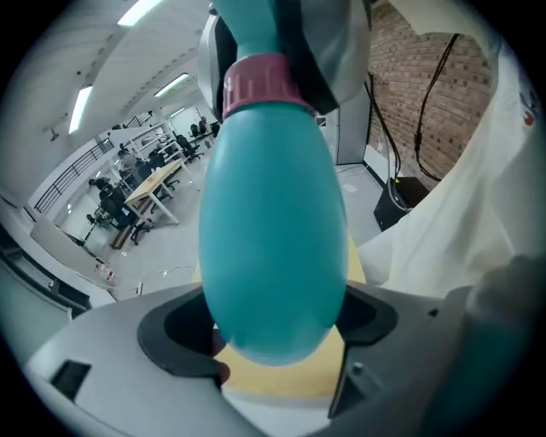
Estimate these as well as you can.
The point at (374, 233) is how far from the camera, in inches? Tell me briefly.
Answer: About 46.1 inches.
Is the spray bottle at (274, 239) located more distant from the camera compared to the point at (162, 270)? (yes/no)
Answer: No
